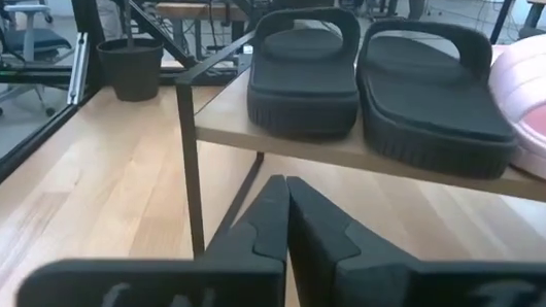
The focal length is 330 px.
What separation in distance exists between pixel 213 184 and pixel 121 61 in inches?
13.12

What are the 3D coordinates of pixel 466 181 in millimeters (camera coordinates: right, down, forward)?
(107, 16, 192)

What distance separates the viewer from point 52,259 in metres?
0.300

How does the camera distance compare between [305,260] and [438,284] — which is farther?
[305,260]

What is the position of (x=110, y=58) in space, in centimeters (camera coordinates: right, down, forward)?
(-29.4, -17.3, 58.7)

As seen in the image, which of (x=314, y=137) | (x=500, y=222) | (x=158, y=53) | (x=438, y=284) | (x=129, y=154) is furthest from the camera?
(x=158, y=53)

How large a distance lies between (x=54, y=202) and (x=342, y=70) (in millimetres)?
342

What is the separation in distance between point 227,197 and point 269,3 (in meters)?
0.303

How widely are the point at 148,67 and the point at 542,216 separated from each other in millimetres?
621

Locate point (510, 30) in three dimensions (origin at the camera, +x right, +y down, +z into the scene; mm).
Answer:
(2693, -1401, 3892)

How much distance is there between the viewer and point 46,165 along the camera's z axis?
0.431m

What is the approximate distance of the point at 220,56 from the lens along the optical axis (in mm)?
256

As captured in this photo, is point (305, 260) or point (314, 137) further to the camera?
point (314, 137)

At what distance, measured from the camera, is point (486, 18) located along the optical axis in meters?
4.303

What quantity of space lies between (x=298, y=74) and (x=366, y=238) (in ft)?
0.610

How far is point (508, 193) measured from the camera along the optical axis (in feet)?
0.648

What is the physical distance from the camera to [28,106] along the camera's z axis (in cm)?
277.6

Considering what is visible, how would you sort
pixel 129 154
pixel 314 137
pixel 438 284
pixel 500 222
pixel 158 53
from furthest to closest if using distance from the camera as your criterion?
pixel 158 53 > pixel 129 154 > pixel 500 222 > pixel 314 137 > pixel 438 284

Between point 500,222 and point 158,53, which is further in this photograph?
point 158,53

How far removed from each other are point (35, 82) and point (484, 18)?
5.066 metres

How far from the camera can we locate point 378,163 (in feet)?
0.671

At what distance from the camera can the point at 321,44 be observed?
1.040ft

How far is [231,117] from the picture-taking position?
0.796ft
